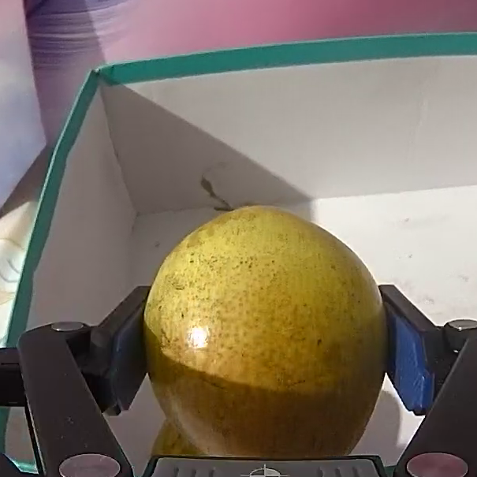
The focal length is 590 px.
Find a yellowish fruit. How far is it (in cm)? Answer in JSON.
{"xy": [262, 318], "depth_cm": 10.6}
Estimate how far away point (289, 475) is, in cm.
6.2
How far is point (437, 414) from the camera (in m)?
0.072
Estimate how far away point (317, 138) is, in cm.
32.8
